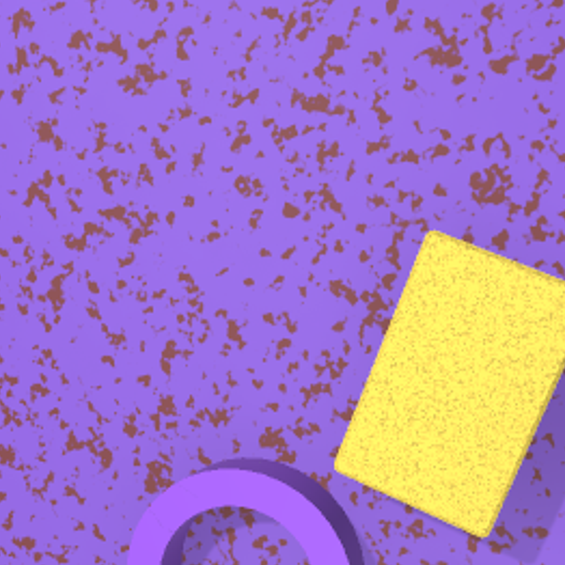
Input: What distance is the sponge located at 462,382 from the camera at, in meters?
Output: 0.295
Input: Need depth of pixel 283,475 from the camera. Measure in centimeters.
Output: 34.2
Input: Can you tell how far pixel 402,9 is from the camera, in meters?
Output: 0.343
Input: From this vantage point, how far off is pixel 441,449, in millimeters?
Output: 297
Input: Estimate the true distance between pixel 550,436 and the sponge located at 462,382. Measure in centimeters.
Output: 5.9
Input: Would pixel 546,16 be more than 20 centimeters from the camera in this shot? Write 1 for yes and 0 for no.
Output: 1
